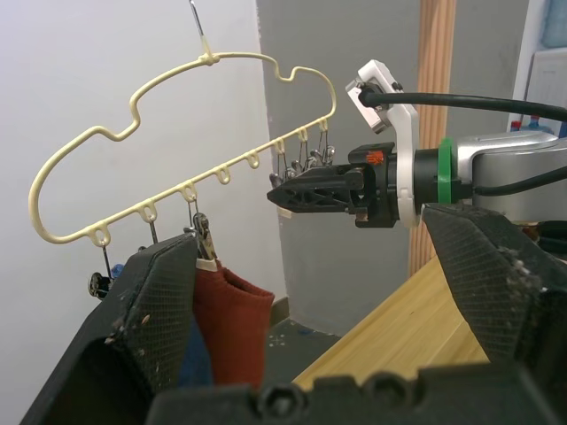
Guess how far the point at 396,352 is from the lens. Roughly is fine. About 44 cm from the camera.
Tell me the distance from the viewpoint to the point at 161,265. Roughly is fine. I'd say 8 cm.
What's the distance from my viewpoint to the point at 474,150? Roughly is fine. Around 22 cm.
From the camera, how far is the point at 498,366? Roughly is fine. That's 5 cm.
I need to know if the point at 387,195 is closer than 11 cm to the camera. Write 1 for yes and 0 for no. 0
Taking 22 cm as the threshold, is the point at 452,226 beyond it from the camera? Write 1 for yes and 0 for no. 0
